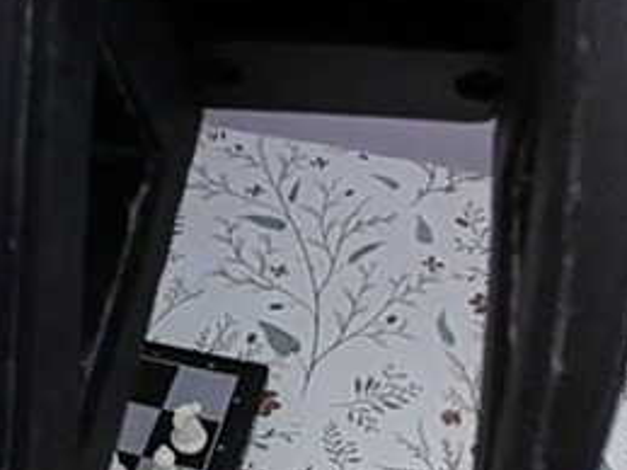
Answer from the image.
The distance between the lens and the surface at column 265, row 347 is 48 cm.
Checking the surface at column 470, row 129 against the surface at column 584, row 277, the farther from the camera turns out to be the surface at column 470, row 129.
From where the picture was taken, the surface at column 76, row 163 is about 7 cm away.
